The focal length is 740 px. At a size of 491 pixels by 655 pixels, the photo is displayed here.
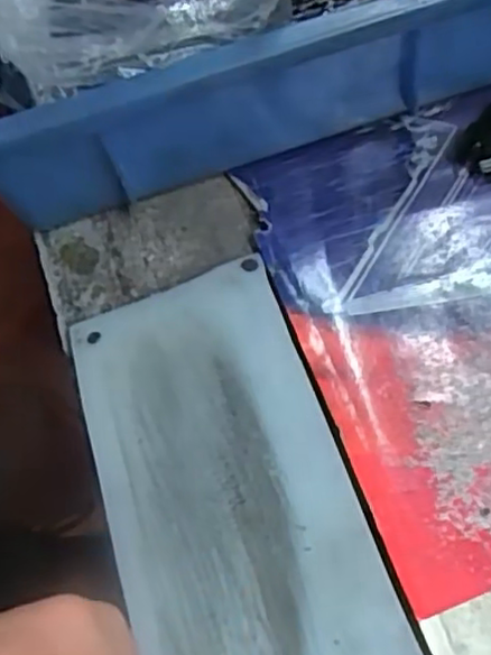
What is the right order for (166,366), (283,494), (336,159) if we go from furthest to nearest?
(336,159), (166,366), (283,494)

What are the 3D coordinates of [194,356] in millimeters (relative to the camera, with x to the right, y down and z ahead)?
(-21, 12, 331)

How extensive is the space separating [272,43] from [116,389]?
164 millimetres

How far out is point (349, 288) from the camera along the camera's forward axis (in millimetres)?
339

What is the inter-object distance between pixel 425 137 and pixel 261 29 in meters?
0.109

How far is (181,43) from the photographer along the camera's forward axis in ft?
1.008

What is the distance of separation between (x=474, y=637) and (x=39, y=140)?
0.261 meters

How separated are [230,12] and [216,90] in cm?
4.3

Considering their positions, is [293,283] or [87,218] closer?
[293,283]

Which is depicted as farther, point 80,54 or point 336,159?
point 336,159

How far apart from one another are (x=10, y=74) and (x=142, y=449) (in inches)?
8.24

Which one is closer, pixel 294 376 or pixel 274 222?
pixel 294 376

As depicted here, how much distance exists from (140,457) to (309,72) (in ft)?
0.611

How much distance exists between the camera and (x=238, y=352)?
32.7 centimetres

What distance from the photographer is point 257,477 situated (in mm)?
299

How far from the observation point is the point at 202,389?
0.322m

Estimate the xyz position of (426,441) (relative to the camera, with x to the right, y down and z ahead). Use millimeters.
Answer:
(75, 47, 298)

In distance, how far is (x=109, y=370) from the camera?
0.335 meters

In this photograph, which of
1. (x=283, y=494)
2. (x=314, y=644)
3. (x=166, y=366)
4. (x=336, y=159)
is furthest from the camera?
(x=336, y=159)

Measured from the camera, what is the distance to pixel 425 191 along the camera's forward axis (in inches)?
14.36

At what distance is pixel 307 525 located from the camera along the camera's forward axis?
0.285m

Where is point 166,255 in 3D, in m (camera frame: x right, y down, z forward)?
(-0.037, -0.036, 0.372)

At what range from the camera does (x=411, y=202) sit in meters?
0.363
